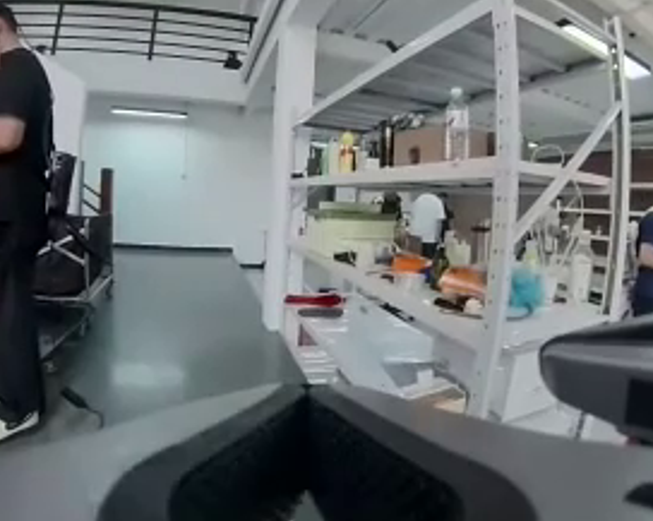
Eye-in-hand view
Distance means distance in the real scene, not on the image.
<question>Give an estimate of the distance between pixel (140, 282) and pixel (282, 330). A rough figure will do. Tell me briefly.</question>
<answer>Looks like 1.9 metres.</answer>
<question>Can you measure pixel (140, 82) to pixel (337, 169)? A rough figure will do. Answer in a sentence.</question>
<answer>That's roughly 3.5 metres.</answer>
<question>the depth at pixel (282, 330)? A rough figure will do. Answer in a sentence.</question>
<answer>It's roughly 2.7 metres from the lens.</answer>
<question>I want to know how far pixel (159, 78) is from the camera. A rough figure will do. Answer in a sentence.</question>
<answer>It's roughly 3.9 metres from the lens.</answer>
<question>Need depth of pixel (140, 282) from the camera. A rough figure will do. Tell me briefly.</question>
<answer>Roughly 3.5 metres from the viewpoint.</answer>
